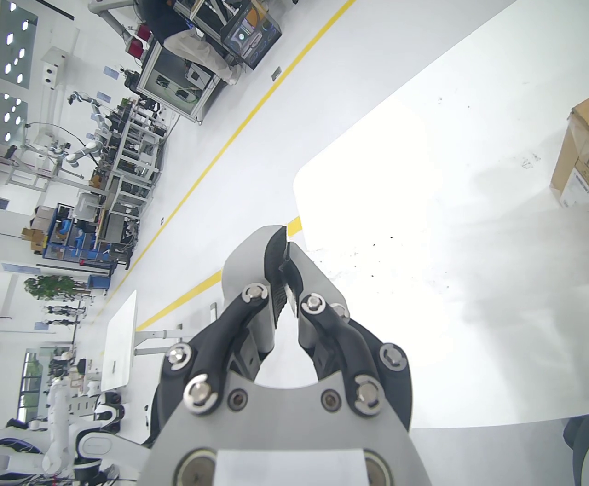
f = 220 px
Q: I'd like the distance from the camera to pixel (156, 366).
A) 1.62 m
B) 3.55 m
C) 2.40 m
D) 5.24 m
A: C
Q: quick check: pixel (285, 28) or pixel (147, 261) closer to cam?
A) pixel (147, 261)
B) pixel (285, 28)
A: B
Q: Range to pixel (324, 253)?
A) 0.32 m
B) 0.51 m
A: B
